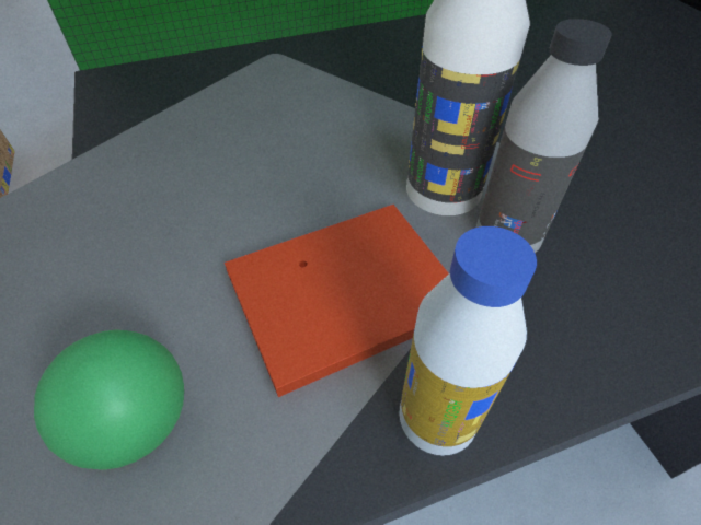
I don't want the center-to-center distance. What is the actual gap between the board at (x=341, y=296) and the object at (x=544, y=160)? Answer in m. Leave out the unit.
0.049

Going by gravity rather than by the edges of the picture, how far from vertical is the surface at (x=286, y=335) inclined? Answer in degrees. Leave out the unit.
90

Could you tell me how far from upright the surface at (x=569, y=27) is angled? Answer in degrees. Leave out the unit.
90

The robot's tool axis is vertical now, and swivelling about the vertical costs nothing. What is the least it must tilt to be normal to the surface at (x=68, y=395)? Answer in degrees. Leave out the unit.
23

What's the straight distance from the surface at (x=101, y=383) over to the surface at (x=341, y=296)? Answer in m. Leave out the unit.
0.161

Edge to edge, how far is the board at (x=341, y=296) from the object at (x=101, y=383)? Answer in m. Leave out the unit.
0.051

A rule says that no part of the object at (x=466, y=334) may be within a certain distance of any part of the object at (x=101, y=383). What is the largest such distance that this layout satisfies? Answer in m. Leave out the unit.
0.126

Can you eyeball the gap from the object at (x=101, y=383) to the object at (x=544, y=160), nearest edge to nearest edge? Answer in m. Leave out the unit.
0.246

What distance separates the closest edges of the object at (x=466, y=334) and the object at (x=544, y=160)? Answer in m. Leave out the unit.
0.123

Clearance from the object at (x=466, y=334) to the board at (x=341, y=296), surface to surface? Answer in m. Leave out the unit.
0.031

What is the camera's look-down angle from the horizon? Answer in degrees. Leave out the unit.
50

